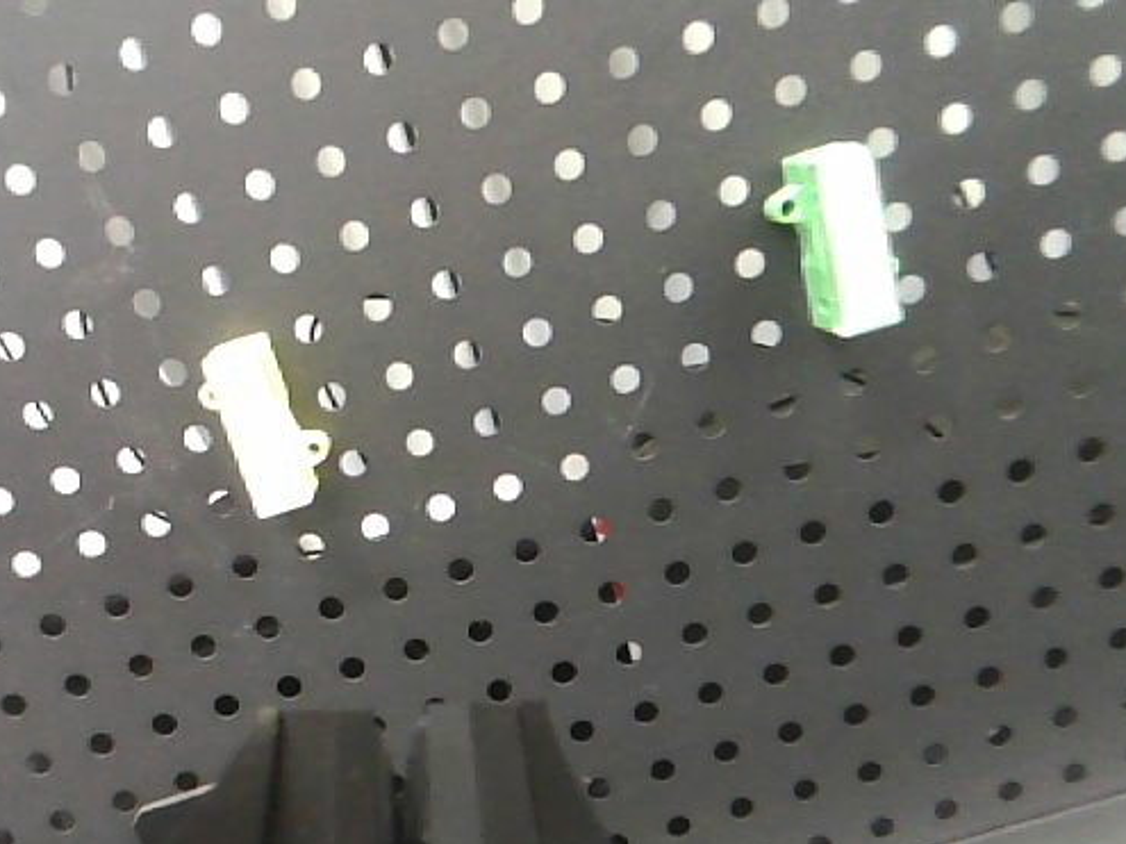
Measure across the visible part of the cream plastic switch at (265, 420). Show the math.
True size: about 3.9 cm
Opposite edges: (227, 341), (306, 505)
Size in pixels = sqrt((306 - 227)^2 + (505 - 341)^2) = 182 px
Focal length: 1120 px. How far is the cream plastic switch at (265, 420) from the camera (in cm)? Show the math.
Depth = focal length * true size / size in pixels = 1120 * 3.9 / 182 = 24.0 cm
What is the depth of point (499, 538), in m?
0.256
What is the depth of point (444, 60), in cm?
23.0
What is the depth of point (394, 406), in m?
0.248
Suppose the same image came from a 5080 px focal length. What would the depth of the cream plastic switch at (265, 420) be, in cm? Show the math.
Depth = focal length * true size / size in pixels = 5080 * 3.9 / 182 = 108.9 cm
